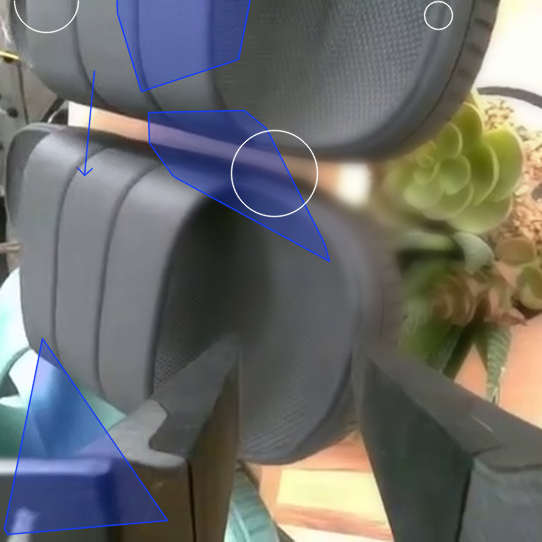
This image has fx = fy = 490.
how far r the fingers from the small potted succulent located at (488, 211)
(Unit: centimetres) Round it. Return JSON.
{"answer_cm": 12}

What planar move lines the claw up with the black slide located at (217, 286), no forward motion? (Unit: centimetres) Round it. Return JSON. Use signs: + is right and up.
{"right_cm": -2, "up_cm": 0}

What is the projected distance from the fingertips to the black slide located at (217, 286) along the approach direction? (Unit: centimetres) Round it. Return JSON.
{"answer_cm": 3}

